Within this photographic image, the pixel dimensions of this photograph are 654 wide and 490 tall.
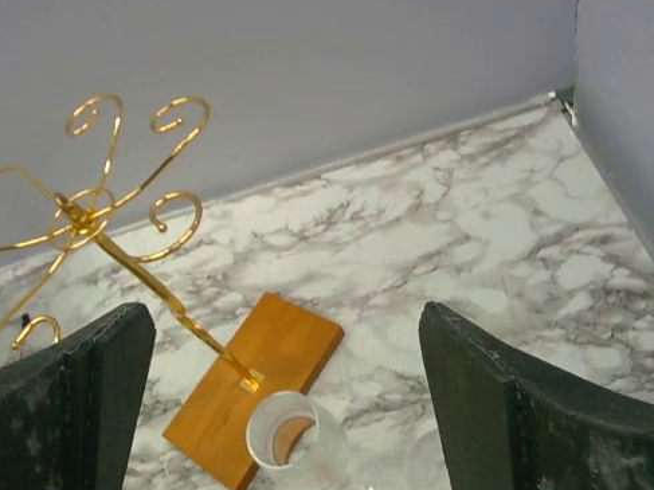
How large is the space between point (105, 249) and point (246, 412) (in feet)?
0.89

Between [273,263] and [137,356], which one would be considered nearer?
[137,356]

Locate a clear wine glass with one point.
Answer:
(300, 441)

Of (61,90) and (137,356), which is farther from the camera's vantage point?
(61,90)

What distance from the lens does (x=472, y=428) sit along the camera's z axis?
0.343 feet

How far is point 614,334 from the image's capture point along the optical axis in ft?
1.76

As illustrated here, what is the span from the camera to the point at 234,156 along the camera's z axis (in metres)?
0.79

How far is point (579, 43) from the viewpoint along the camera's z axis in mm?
703

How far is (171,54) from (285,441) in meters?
0.48

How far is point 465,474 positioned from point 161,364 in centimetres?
62.8

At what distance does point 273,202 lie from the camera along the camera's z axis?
0.80m

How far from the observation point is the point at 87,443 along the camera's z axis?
10.3cm

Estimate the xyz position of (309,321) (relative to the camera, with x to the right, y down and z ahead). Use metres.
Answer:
(-0.021, 0.091, 0.626)

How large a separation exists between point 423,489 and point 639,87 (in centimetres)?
47.6

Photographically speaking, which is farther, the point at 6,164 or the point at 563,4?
the point at 6,164

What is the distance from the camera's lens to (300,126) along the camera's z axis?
765 mm

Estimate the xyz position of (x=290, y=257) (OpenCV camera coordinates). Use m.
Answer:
(-0.050, 0.017, 0.724)

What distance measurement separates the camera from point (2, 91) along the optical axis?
65.6cm
